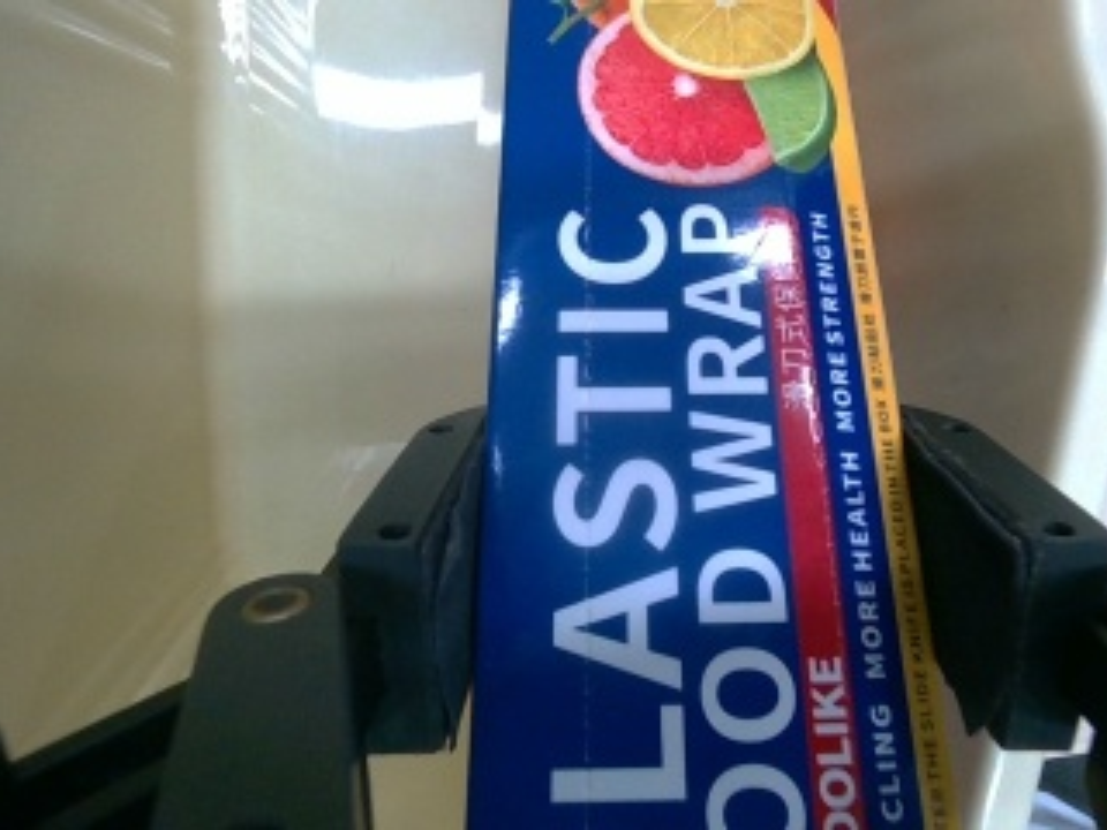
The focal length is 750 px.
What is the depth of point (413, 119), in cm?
20.8
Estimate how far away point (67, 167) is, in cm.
13.7
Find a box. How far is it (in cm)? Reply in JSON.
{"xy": [707, 693], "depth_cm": 8.0}
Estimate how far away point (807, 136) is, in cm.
10.0
